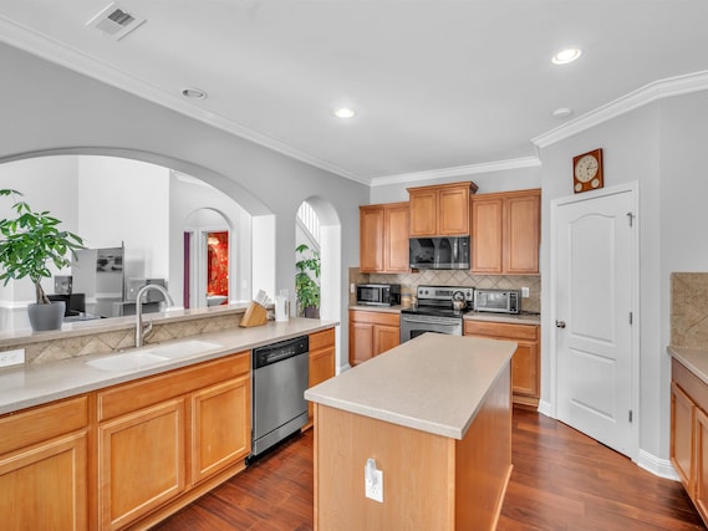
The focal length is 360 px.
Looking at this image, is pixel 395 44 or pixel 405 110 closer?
pixel 395 44

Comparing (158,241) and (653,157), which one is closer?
(653,157)

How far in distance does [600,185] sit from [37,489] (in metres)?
3.92

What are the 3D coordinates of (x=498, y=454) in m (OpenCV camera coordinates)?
(0.82, 1.08, 2.01)

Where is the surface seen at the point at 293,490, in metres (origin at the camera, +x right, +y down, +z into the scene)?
(-0.40, 1.48, 2.34)

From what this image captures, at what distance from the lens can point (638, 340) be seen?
2.55m

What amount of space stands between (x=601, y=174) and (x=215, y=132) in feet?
10.4

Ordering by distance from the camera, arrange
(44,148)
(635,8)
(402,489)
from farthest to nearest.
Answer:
(44,148) > (635,8) > (402,489)

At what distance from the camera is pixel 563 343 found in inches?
127

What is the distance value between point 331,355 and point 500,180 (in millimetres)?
2924

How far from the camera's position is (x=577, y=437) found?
9.81 feet

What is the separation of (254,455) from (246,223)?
4.06 meters

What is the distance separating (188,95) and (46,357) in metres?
1.92

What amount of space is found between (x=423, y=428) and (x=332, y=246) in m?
3.71

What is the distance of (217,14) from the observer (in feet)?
5.83

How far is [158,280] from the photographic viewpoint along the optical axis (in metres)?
4.87

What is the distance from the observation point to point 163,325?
8.70 ft

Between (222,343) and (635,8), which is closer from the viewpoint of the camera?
(635,8)

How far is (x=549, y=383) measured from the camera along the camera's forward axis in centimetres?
339

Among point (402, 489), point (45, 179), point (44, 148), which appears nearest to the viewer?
point (402, 489)

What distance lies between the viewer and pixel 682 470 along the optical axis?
2.17 meters

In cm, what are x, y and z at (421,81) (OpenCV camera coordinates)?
(46, -125, 241)

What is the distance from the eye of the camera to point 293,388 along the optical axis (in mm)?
2915
